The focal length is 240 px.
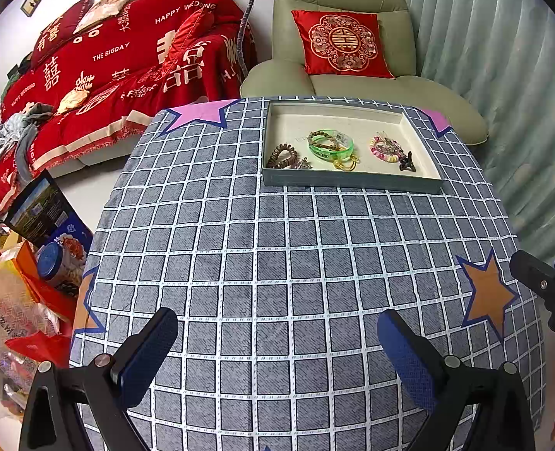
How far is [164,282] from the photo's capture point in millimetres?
262

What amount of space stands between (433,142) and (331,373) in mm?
490

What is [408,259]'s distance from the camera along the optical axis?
271mm

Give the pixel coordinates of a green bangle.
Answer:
[332,147]

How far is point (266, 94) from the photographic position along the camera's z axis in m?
0.640

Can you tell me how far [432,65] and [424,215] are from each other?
1.191 m

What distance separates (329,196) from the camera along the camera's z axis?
0.328m

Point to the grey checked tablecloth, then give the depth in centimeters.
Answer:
(274, 255), 27.9 centimeters

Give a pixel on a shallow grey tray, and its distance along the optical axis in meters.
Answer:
[351,184], 0.329 meters

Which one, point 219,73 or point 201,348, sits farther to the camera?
point 219,73

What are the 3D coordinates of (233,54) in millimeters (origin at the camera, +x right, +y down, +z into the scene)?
(-172, -691, 767)

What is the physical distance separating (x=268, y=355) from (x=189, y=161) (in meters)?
0.325

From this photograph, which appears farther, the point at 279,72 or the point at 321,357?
the point at 279,72

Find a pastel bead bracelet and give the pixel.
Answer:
(384,151)

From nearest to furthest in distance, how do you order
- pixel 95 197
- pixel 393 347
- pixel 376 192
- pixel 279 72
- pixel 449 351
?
pixel 393 347 < pixel 449 351 < pixel 376 192 < pixel 279 72 < pixel 95 197

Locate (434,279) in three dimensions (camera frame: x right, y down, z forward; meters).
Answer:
(0.202, 0.066, 0.253)

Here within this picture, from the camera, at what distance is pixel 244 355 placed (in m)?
0.217

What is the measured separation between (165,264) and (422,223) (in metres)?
0.356

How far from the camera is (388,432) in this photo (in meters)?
0.158

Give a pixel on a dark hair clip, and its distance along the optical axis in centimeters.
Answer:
(407,166), 34.9 centimeters

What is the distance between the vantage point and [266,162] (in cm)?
35.1

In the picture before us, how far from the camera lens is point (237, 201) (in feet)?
1.071

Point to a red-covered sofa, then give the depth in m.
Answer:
[119, 73], 1.025 m
